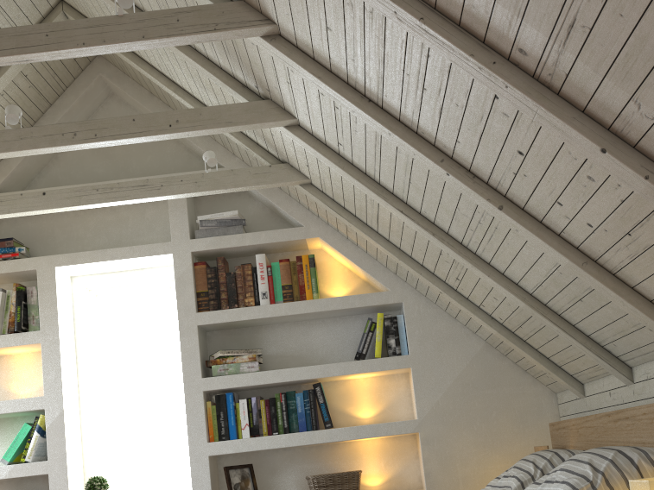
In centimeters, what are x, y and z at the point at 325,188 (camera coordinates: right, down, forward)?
(-1, -24, 338)

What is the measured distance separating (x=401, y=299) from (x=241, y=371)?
875mm

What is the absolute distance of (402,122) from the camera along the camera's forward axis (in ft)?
7.28

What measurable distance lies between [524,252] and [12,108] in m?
1.95

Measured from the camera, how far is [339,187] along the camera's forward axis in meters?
3.21

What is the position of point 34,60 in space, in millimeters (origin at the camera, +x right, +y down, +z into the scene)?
(-837, -520, 2320)

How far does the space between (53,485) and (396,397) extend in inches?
69.1

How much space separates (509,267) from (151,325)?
7.49 ft

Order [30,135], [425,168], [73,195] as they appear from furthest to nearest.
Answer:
1. [73,195]
2. [30,135]
3. [425,168]

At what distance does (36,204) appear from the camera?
3.46m

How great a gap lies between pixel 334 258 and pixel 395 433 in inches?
39.6

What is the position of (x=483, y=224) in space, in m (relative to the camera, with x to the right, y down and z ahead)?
(0.50, -0.06, 2.43)

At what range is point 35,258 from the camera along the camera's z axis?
3955mm

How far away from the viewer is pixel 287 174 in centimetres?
343

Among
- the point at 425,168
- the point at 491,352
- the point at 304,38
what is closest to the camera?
the point at 304,38

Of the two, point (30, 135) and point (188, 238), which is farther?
point (188, 238)

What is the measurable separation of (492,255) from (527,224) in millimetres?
501

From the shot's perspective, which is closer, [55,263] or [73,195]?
[73,195]

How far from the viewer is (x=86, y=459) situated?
12.6 ft

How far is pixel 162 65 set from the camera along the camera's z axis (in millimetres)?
3519

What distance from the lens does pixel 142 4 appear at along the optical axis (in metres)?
2.99

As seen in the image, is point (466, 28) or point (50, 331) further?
point (50, 331)

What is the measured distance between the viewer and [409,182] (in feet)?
8.50
